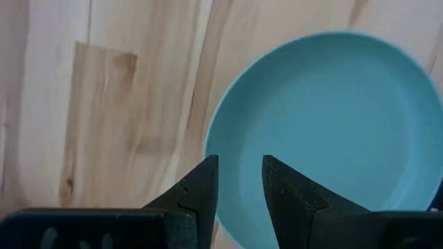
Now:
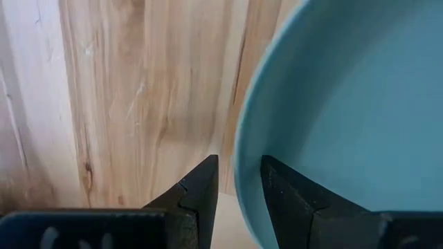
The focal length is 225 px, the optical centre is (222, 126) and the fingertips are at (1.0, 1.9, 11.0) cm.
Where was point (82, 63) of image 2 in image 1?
[83, 103]
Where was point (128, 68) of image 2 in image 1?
[119, 106]
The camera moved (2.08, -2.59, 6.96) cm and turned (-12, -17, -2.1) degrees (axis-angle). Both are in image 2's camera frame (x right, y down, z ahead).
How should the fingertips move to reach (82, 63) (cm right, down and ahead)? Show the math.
Same point in image 1: (83, 103)
Lens distortion: small
Without the rotation = (83, 103) rotated by (12, 17, 2.1) degrees = (161, 56)
Disparity in x = 161 − 82 = 79 px
Pixels from centre = 161 − 222 = -61 px
Depth = (focal length × move right − pixels from centre × move ahead) / disparity = (225 × 2.08 − (-61) × 6.96) / 79 = (468 − (-424.56)) / 79 = 892.56 / 79 = 11.3 cm
Right of the camera = (x − centre x) × depth / focal length = (82 − 222) × 11.3 / 225 = -7.0 cm
Down from the camera = (y − centre y) × depth / focal length = (63 − 126) × 11.3 / 225 = -3.2 cm
Offset = (right, down, depth) − fingertips = (-7.0, -3.2, 11.3) − (1.0, 1.9, 11.0) = (-8.0, -5.1, 0.3) cm
Between the fingers? no
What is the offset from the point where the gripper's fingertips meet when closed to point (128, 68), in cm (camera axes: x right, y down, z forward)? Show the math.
Same point in image 1: (119, 106)
Lens distortion: small
Without the rotation = (119, 106) rotated by (12, 17, 2.1) degrees = (191, 58)
Disparity in x = 191 − 128 = 63 px
Pixels from centre = 191 − 222 = -31 px
Depth = (focal length × move right − pixels from centre × move ahead) / disparity = (225 × 2.08 − (-31) × 6.96) / 63 = (468 − (-215.76)) / 63 = 683.76 / 63 = 10.9 cm
Right of the camera = (x − centre x) × depth / focal length = (128 − 222) × 10.9 / 225 = -4.6 cm
Down from the camera = (y − centre y) × depth / focal length = (68 − 126) × 10.9 / 225 = -2.8 cm
Offset = (right, down, depth) − fingertips = (-4.6, -2.8, 10.9) − (1.0, 1.9, 11.0) = (-5.6, -4.7, -0.1) cm
Between the fingers? no
